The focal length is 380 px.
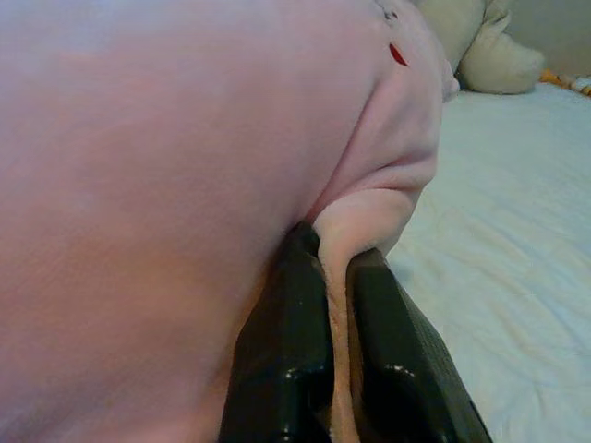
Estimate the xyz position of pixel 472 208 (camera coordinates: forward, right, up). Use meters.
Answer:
(0.565, 0.268, 0.017)

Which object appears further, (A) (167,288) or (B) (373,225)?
(B) (373,225)

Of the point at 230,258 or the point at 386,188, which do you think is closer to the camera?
the point at 230,258

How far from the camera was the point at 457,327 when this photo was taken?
1.170 ft

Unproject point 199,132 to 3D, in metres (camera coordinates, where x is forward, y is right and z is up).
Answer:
(0.077, -0.019, 0.018)

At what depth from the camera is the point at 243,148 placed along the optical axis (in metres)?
0.08

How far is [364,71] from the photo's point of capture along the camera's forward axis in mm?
108

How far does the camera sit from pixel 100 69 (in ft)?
0.25

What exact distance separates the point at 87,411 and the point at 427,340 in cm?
6.2

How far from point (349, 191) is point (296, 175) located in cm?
1.8

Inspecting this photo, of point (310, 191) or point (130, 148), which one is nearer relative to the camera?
point (130, 148)

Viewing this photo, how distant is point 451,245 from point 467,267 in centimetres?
4.5

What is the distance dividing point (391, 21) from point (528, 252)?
17.41 inches

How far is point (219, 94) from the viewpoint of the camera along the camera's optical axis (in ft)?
0.26

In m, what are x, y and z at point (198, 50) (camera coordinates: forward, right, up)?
(0.082, -0.021, 0.037)

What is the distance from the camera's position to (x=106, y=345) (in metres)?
0.07

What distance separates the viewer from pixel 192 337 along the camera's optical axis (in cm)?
7.6

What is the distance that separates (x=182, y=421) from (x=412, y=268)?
394 millimetres

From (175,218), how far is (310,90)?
4.8 cm

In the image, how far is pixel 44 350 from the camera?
0.06m

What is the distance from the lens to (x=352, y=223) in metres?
0.09
